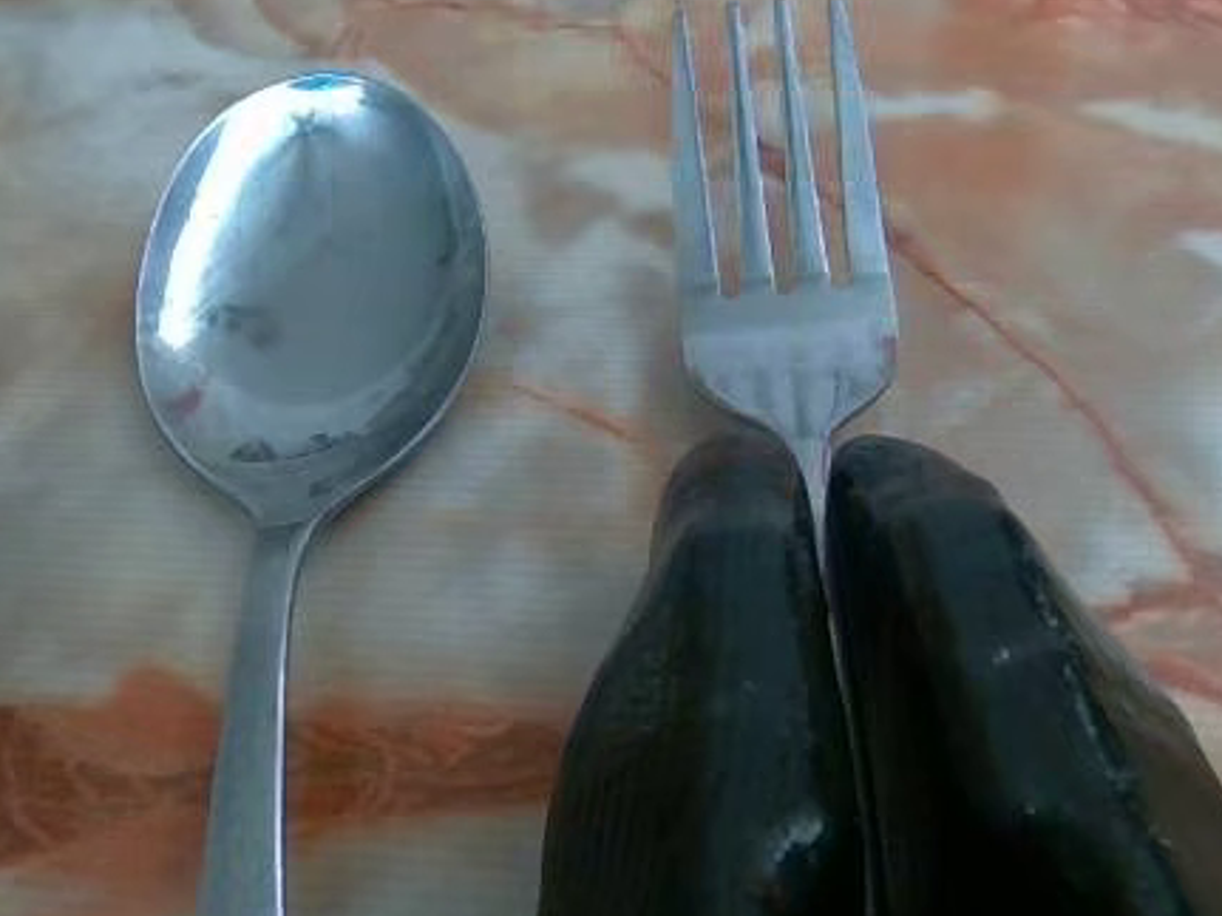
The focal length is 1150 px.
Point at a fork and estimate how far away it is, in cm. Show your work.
Location: (792, 353)
Opposite edges: (678, 292), (887, 277)
Apparent size = √((887 - 678)² + (292 - 277)²) = 210 px
True size ≈ 2.5 cm
Depth = focal length · true size / apparent size = 1150 · 2.5 / 210 = 13.7 cm
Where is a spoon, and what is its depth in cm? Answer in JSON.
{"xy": [313, 265], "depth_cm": 12.5}
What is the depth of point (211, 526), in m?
0.12
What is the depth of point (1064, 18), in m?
0.17
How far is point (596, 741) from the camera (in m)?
0.07
